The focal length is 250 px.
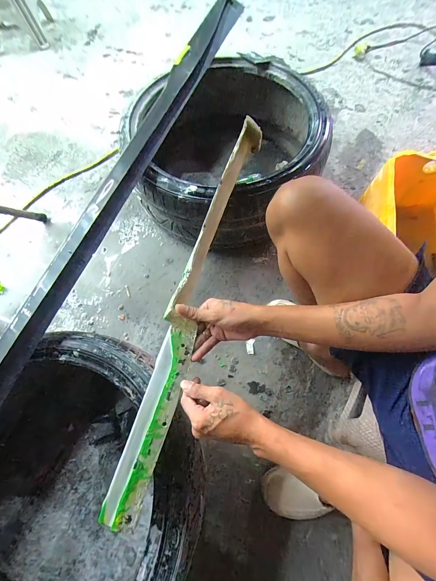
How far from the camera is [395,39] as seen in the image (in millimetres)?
1214

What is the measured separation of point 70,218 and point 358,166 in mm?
1132

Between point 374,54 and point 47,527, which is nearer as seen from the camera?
point 47,527

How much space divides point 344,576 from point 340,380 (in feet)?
1.320

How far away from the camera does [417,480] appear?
0.300m

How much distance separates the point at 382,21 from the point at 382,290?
1678 millimetres

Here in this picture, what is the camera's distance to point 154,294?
826 mm

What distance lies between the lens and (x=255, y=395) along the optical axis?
2.263ft

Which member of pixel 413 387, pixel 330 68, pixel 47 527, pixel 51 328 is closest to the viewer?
pixel 413 387

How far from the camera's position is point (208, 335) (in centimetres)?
44.2

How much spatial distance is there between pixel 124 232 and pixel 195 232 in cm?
32.5

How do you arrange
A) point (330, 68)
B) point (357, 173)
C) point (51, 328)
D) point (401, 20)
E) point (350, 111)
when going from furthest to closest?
1. point (401, 20)
2. point (330, 68)
3. point (350, 111)
4. point (357, 173)
5. point (51, 328)

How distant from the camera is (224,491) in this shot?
1.994ft

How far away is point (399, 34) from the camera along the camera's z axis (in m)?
1.231

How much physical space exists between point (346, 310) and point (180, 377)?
0.913 feet

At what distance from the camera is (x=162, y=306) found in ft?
2.658

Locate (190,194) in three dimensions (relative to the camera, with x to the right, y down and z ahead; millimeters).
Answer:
(-70, -246, 650)

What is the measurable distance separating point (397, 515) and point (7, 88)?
217.9cm

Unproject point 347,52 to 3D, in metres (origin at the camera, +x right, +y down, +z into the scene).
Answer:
(0.579, -1.069, 1.142)

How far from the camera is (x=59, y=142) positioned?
117.5 centimetres

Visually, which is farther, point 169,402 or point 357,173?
point 357,173

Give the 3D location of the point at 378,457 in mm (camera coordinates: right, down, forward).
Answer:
(305, 318, 482)

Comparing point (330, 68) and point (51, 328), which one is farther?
point (330, 68)
